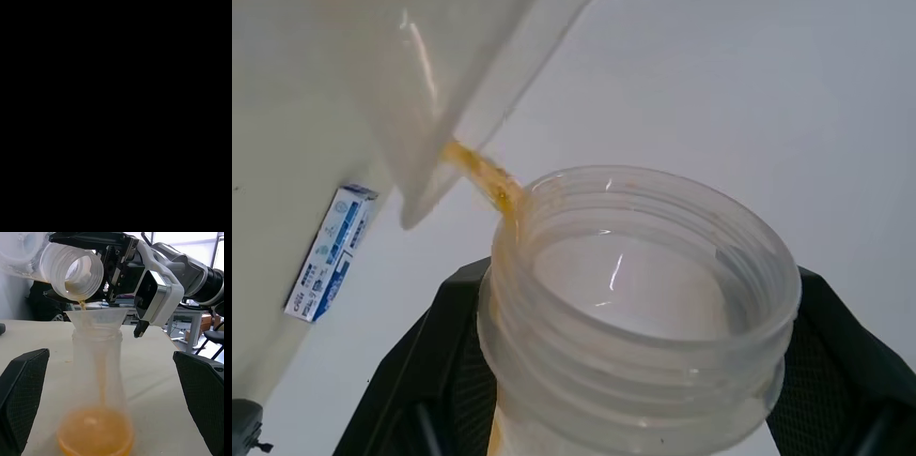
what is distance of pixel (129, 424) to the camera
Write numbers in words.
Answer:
Twenty-two centimetres.
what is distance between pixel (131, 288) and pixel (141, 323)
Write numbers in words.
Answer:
Four centimetres.
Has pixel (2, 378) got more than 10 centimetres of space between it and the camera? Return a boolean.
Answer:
False
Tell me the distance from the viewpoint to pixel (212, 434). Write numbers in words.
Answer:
Seven centimetres.
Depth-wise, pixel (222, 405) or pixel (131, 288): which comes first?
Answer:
Pixel (222, 405).
